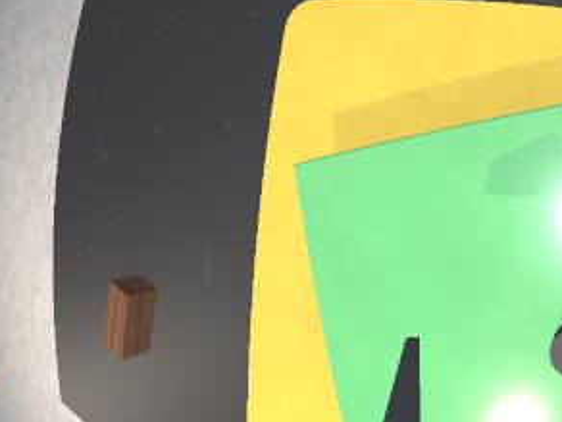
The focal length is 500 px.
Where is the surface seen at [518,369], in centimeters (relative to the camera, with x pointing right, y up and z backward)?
(8.8, -6.2, -16.8)

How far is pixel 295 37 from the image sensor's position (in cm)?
26.5

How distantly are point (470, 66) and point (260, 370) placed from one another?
8.26 inches

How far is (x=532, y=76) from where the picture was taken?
0.628ft

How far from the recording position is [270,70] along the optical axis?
0.908 feet

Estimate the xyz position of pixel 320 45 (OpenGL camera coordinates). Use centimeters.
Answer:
(1.8, 8.8, -25.5)

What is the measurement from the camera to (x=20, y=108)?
6.769ft

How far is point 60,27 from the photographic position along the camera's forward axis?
6.009 ft

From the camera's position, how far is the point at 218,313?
0.313 meters

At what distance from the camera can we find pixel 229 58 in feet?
0.968

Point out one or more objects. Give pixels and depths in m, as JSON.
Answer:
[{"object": "block", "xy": [129, 316], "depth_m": 0.334}]

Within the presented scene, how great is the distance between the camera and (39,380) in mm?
2153
